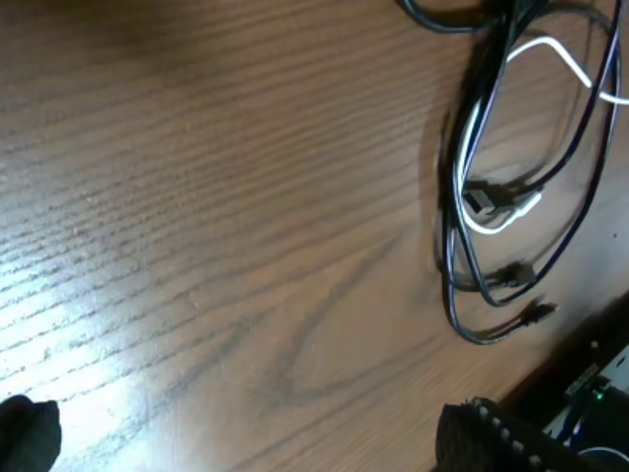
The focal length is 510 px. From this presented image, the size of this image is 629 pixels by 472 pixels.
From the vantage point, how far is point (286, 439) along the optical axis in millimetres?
235

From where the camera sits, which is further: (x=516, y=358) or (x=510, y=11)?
(x=516, y=358)

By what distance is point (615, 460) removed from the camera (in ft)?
1.288

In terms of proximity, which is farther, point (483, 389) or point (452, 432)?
point (483, 389)

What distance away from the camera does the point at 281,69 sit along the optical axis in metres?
0.168

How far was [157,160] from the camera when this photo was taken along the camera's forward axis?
0.149 m

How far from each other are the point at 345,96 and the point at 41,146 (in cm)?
10.9

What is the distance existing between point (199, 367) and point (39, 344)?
0.201 ft

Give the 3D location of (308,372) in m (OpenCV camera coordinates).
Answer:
(-0.003, 0.062, 0.230)

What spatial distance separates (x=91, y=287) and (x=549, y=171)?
0.268 m

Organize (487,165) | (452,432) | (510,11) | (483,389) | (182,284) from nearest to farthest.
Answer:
(452,432), (182,284), (510,11), (487,165), (483,389)

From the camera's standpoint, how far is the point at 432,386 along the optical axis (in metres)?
0.313

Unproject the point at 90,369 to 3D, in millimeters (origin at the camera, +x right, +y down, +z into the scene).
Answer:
(-72, 43, 155)

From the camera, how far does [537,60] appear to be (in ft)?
0.885

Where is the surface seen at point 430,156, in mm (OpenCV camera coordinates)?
(51, -36, 237)

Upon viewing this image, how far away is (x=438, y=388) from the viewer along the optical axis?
1.045ft

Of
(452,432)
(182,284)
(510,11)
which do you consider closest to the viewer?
(452,432)

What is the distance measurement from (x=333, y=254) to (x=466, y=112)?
9.1cm

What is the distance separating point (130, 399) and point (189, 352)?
26mm

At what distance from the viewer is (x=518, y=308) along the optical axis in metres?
0.355

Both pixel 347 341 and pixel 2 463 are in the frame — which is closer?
pixel 2 463

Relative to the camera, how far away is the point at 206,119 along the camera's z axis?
0.155m

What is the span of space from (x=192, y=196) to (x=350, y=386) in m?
0.141
